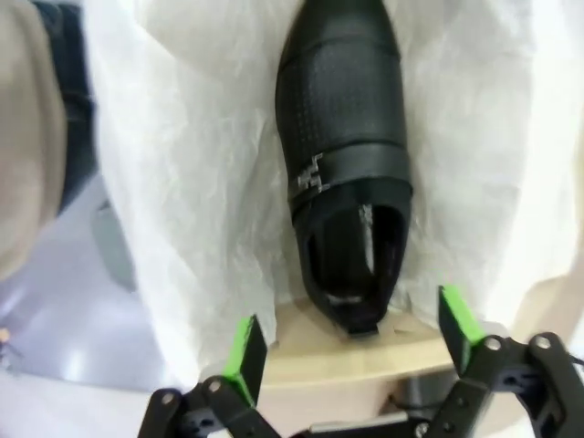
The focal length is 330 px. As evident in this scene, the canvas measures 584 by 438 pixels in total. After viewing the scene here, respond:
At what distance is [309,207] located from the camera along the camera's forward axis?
0.200 m

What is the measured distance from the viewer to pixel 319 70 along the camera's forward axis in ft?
0.634

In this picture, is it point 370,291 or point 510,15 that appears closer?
point 510,15

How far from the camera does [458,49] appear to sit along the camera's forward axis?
0.188 metres

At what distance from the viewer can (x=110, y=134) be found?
0.478 feet

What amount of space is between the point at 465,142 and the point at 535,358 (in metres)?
0.160

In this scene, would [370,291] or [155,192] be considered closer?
[155,192]

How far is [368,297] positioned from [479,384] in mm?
159

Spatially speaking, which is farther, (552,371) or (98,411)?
(98,411)

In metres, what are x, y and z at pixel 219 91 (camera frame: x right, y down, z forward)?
(-0.041, -0.074, 0.171)

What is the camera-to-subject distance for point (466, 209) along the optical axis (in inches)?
8.18

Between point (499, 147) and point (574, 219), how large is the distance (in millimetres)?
237

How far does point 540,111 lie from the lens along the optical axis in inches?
5.77

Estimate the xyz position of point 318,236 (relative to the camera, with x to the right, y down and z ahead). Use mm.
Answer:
(17, 8, 216)

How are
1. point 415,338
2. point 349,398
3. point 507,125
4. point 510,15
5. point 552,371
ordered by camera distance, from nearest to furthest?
point 552,371, point 510,15, point 507,125, point 415,338, point 349,398

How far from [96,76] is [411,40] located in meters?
0.231

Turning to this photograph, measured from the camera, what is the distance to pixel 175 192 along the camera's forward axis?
6.06 inches

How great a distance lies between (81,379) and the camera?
1.566 m

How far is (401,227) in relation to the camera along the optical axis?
201 mm

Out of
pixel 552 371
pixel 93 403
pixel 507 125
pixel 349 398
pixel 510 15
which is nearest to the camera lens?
pixel 552 371

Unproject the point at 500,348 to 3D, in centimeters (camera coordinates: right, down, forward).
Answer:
(6.6, 3.9, 8.6)

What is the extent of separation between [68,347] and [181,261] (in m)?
1.884

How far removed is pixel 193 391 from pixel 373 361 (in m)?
0.165
